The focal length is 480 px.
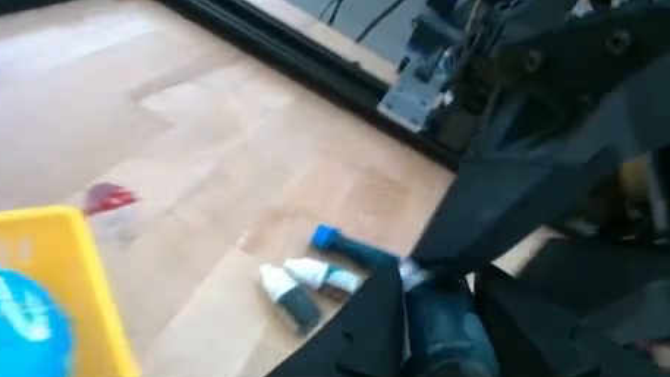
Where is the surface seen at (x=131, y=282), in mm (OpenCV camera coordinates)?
(-109, 51, 271)

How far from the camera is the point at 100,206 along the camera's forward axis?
0.291 metres

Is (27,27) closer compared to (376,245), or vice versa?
(376,245)

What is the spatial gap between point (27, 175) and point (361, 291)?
27.9cm

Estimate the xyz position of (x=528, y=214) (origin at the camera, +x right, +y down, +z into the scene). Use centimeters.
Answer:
(4.0, 0.5, 9.4)

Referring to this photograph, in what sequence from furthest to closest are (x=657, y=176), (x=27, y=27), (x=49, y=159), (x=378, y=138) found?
(x=378, y=138), (x=27, y=27), (x=49, y=159), (x=657, y=176)

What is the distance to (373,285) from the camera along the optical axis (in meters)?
0.093

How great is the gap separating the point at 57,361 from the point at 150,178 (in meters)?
0.174

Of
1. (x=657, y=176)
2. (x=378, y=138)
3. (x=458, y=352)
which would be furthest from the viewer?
(x=378, y=138)

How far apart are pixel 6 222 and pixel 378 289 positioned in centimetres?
18.5

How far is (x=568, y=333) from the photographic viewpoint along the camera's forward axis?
0.067m

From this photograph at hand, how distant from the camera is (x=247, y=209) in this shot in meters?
0.343

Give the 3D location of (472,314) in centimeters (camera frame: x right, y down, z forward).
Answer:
(2.5, 2.3, 8.4)

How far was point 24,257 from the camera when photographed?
0.214 meters

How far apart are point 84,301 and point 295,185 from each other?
0.654 ft

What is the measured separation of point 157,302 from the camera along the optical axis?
26.7cm

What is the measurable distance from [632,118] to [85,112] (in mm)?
352

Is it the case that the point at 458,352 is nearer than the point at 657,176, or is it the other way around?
the point at 458,352

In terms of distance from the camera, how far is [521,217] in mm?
94

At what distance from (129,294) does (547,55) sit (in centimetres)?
23.8

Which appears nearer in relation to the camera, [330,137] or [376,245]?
[376,245]

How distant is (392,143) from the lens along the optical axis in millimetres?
485

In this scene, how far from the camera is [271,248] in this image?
32.5 centimetres
